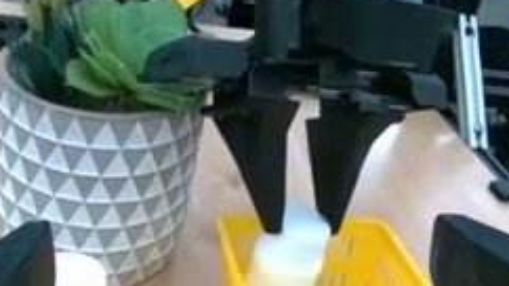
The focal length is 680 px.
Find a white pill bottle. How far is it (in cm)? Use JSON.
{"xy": [287, 274], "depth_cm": 38.5}
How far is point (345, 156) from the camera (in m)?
0.392
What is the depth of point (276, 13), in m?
0.365
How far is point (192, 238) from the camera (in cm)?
49.4
